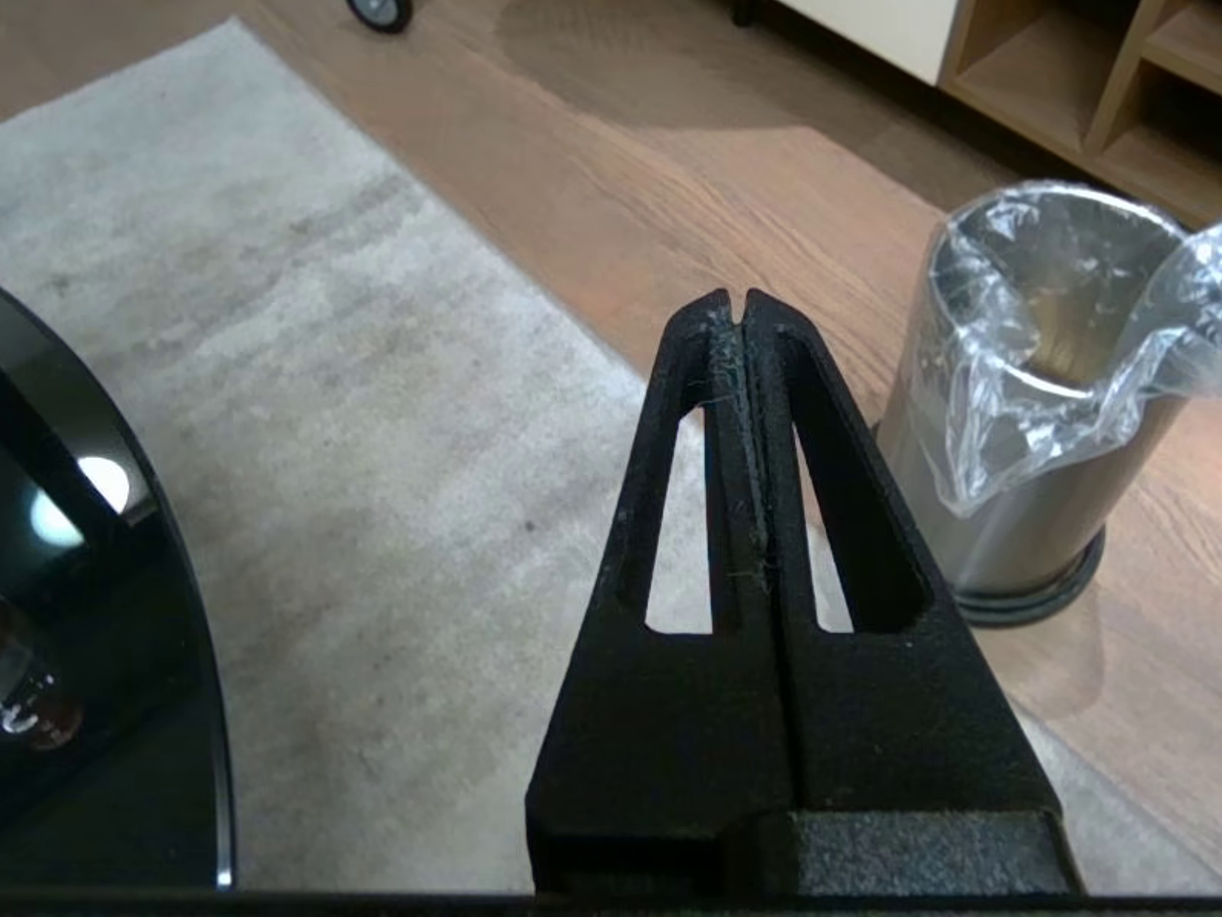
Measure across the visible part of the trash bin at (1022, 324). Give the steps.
Physical size ≈ 19.8 cm
Edges: (935, 240), (1151, 450)
Apparent size = √((1151 - 935)² + (450 - 240)²) = 301 px
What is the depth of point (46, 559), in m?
0.396
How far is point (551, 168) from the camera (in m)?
1.236
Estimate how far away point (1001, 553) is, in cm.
77.9
